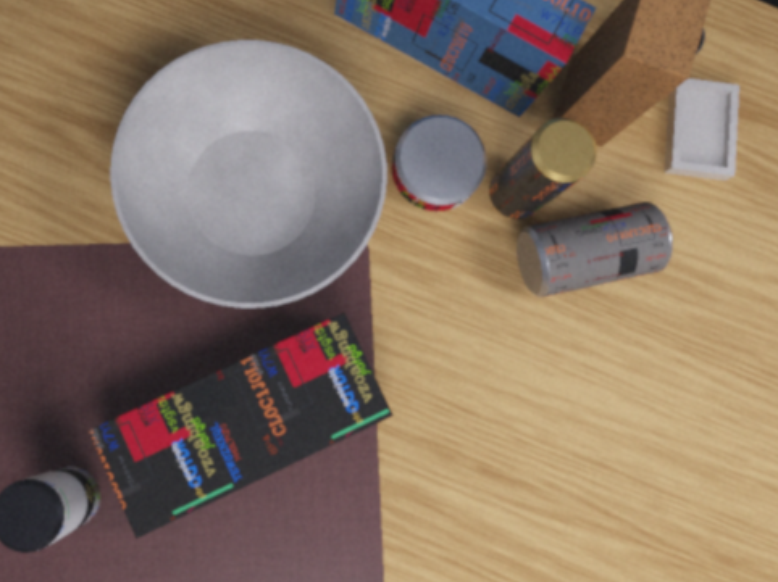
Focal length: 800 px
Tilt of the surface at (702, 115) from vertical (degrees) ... 90
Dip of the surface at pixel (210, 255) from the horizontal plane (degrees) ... 40
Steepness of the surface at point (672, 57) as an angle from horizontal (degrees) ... 0
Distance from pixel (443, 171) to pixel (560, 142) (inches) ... 4.8
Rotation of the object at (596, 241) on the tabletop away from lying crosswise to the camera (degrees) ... 13
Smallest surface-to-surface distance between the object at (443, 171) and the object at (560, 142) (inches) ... 0.5
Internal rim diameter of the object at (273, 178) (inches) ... 8.9
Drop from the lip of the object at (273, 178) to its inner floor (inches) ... 2.6
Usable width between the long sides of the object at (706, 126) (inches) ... 1.8
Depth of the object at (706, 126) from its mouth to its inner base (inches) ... 0.3
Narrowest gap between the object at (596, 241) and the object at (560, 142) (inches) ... 0.5
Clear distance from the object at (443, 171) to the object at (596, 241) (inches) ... 2.2
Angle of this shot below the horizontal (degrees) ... 78
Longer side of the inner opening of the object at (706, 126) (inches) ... 3.0
